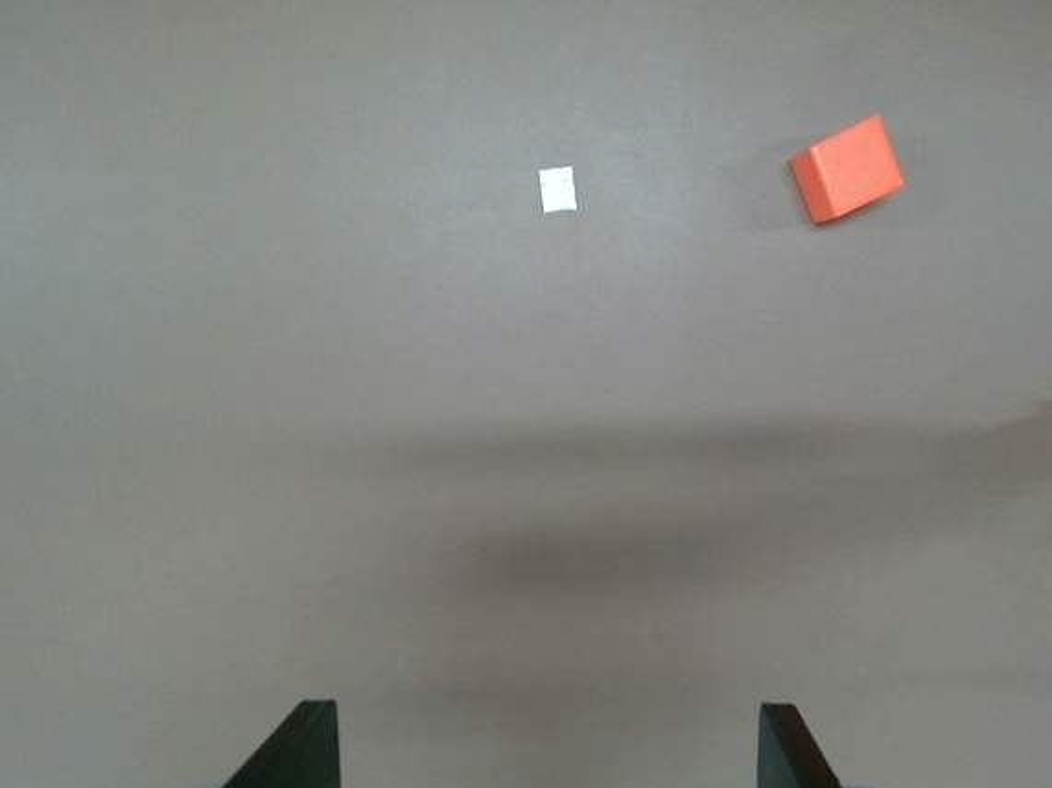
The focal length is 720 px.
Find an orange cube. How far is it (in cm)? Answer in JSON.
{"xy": [844, 170], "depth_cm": 48.2}
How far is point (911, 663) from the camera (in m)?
0.601
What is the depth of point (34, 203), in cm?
51.6
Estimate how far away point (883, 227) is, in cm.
52.7
